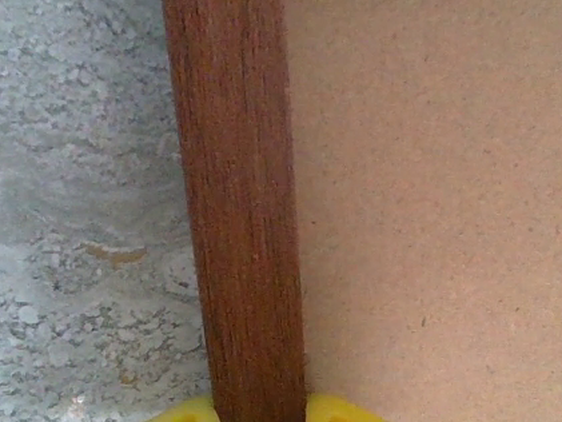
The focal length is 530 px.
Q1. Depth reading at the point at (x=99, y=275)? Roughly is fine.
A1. 9cm.

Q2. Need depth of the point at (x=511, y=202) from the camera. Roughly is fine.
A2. 9cm.

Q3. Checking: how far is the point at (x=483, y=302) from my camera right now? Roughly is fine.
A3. 10cm.

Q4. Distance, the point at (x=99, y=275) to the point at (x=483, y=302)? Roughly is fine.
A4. 7cm.

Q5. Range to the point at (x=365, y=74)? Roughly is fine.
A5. 8cm.

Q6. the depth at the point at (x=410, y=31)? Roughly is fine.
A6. 8cm.

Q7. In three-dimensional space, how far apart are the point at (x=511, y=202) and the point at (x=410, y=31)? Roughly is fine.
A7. 3cm.

